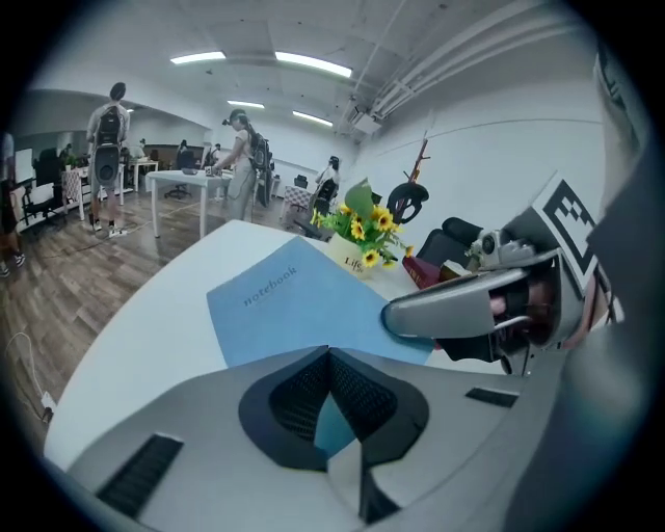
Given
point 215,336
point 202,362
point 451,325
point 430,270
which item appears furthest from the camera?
point 430,270

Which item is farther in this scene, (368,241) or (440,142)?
(440,142)

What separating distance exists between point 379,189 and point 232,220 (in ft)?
9.641

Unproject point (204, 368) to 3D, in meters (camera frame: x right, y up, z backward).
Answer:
(-0.119, -0.096, -0.104)

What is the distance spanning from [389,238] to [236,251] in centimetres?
32.3

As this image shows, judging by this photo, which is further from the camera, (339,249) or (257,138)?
(257,138)

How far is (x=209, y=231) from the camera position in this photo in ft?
5.925

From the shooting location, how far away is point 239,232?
14.27 inches

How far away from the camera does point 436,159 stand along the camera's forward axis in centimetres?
141.3

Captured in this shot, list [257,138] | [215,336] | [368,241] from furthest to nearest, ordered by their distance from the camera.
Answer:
[257,138], [368,241], [215,336]

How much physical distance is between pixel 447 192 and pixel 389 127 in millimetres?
2937

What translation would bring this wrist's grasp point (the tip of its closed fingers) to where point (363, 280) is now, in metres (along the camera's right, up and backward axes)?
(0.065, 0.017, -0.257)

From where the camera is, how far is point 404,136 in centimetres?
214.2

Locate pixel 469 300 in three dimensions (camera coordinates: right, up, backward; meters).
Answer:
(0.080, -0.021, -0.073)

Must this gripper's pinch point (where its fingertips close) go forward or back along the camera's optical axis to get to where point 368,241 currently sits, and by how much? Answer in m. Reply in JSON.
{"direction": "forward", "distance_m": 0.210}

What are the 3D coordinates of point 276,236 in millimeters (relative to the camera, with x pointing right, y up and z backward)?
(-154, 80, -416)

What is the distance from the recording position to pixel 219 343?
12.9 cm

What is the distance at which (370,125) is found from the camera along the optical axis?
9.722 ft

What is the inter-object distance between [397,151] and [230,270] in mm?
3222

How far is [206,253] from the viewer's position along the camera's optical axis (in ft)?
0.797

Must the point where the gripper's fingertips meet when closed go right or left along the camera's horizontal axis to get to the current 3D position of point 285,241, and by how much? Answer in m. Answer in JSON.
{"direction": "left", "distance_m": 0.135}

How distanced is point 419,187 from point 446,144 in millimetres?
1653

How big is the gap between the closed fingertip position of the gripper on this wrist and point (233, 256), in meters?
0.262

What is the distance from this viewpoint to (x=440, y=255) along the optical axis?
3.604ft

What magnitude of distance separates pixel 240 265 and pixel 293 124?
239.41 inches

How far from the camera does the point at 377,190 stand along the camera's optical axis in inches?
111.45

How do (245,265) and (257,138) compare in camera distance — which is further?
(257,138)
